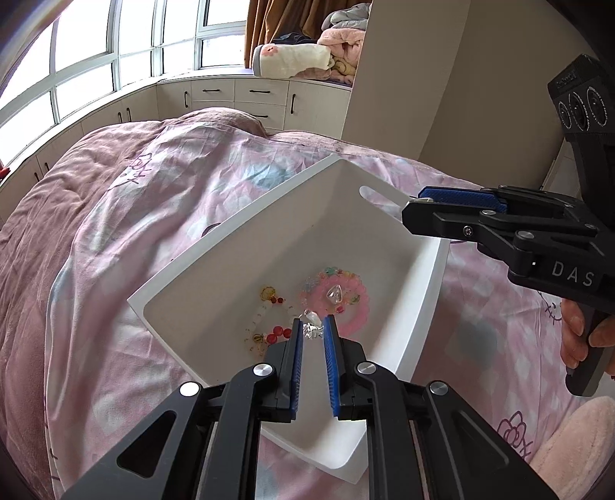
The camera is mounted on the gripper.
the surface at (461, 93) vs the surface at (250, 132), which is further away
surface at (461, 93)
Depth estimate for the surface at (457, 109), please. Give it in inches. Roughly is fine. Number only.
29
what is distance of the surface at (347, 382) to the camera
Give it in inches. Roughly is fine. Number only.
3
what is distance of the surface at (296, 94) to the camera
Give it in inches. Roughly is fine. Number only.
44
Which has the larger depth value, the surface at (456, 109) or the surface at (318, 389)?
surface at (456, 109)
